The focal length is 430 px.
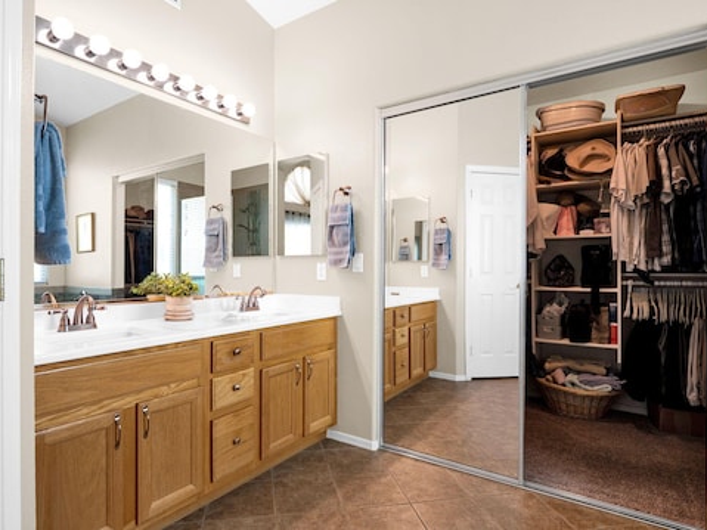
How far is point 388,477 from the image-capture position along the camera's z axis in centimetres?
236

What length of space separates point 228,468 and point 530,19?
104 inches

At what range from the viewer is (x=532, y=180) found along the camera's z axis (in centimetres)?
315

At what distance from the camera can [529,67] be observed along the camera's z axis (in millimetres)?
2209

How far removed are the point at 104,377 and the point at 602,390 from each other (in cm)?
320

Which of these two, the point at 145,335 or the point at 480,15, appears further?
the point at 480,15

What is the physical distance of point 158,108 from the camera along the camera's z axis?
2.32 m

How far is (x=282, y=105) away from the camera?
10.1ft

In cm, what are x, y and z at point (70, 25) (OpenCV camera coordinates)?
(-126, -107, 183)

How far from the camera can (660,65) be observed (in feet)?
10.6

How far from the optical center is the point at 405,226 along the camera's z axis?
2.70 meters

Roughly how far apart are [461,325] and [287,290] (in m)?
1.21

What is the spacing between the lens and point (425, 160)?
8.69 feet

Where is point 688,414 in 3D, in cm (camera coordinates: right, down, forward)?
(223, 100, 302)

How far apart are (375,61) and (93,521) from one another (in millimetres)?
2714

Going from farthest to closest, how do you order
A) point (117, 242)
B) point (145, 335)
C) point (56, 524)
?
point (117, 242) > point (145, 335) > point (56, 524)

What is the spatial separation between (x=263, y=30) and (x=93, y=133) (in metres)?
1.57

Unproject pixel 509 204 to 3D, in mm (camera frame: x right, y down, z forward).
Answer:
(831, -325, 2355)

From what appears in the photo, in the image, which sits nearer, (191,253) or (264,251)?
(191,253)

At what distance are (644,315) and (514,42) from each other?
83.9 inches

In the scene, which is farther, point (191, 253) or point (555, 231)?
point (555, 231)

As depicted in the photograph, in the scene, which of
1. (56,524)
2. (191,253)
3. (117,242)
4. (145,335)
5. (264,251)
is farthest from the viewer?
(264,251)

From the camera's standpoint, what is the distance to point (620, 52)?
2.04m
